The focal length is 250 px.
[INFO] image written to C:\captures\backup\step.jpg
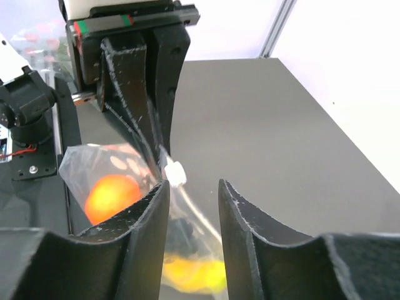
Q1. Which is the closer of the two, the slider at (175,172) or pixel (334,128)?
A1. The slider at (175,172)

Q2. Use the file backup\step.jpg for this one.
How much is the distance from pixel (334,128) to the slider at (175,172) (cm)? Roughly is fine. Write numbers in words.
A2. Seventy centimetres

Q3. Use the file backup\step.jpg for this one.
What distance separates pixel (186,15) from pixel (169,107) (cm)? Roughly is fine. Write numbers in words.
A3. Six centimetres

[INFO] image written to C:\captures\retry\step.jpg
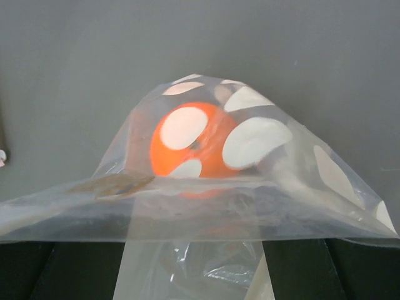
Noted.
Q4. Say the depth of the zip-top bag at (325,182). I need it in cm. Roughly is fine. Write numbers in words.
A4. Twenty centimetres

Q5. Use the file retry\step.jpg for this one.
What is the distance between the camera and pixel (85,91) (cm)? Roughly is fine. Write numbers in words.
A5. Twenty-nine centimetres

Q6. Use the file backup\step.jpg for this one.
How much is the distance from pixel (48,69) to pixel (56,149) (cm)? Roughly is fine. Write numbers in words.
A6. Twenty-two centimetres

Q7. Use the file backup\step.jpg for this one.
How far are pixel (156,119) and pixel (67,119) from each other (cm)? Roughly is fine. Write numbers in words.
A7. Forty-five centimetres

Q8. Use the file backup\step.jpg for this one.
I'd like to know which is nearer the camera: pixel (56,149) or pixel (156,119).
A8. Pixel (156,119)

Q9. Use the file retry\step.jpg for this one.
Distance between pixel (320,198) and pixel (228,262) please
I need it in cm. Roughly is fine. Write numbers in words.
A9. Ten centimetres

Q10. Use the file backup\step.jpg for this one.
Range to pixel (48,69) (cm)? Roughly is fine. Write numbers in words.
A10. Fifty-seven centimetres

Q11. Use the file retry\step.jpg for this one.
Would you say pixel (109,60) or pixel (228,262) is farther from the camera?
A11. Pixel (109,60)

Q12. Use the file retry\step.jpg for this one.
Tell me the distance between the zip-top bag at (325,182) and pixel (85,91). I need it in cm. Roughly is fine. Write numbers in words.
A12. Twenty-seven centimetres

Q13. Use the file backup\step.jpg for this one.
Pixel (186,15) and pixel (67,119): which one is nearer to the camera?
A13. Pixel (186,15)

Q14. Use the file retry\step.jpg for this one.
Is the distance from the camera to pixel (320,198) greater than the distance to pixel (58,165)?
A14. No

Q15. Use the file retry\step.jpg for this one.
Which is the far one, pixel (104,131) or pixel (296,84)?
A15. Pixel (104,131)

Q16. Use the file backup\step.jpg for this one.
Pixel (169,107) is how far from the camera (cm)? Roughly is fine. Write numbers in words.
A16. Eighteen centimetres

